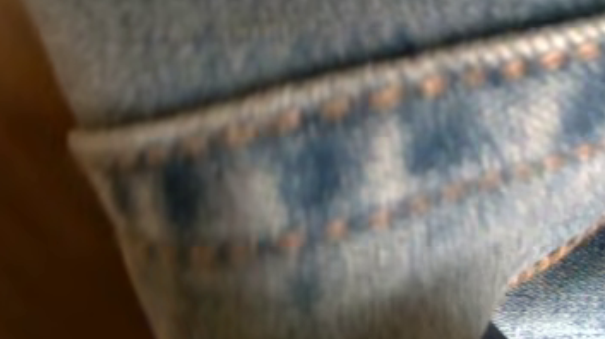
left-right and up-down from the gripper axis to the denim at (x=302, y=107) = 0.3 inches left, then 1.8 inches up.
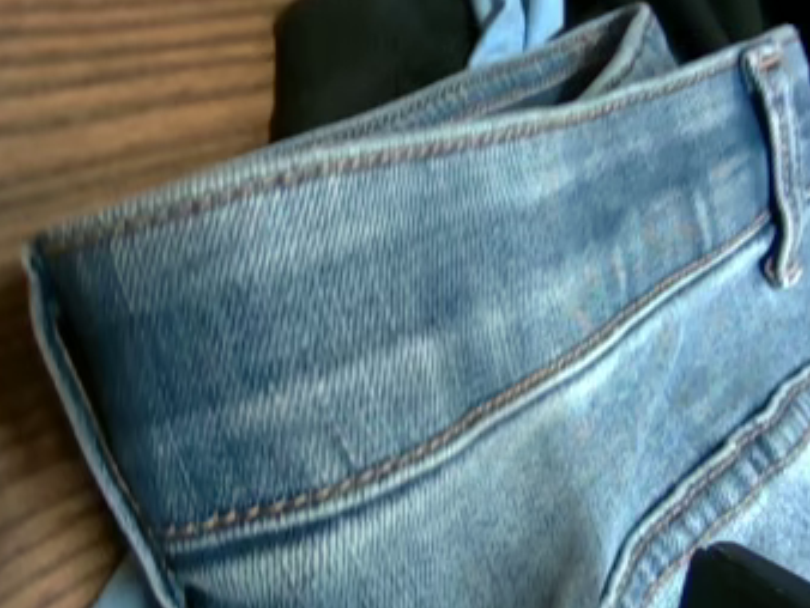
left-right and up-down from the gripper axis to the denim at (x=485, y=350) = 0.8 inches right, then 0.9 inches up.
